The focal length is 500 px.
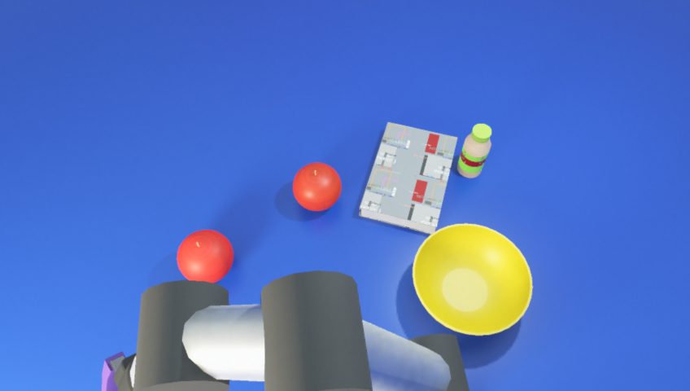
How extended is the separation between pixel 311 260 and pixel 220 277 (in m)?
0.144

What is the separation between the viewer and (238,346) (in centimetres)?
35.8

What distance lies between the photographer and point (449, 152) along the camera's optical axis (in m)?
0.872

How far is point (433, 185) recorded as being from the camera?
838 millimetres

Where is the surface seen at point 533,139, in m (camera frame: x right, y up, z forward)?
(0.349, 0.103, 0.919)

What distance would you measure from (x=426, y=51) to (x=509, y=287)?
535 millimetres

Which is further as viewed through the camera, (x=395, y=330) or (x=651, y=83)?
(x=651, y=83)

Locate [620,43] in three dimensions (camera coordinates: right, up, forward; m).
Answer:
(0.580, 0.319, 1.044)

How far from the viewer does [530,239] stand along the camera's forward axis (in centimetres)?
81.4

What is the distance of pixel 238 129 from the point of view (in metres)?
0.944

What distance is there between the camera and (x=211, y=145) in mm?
925

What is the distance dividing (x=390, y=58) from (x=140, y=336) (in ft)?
2.602

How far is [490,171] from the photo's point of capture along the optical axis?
0.884 meters

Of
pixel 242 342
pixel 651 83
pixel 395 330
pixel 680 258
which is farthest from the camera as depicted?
pixel 651 83

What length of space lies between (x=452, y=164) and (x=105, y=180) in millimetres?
624

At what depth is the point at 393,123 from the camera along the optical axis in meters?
0.908

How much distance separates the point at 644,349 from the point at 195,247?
2.202 ft

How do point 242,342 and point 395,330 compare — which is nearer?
point 242,342

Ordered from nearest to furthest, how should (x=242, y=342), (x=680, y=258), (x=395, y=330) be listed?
1. (x=242, y=342)
2. (x=395, y=330)
3. (x=680, y=258)

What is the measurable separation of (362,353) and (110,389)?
37.4 cm

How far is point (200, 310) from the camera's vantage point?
0.399 metres

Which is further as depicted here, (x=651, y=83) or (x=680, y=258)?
(x=651, y=83)

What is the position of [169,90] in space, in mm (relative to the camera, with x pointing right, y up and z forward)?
(-352, 210, 997)
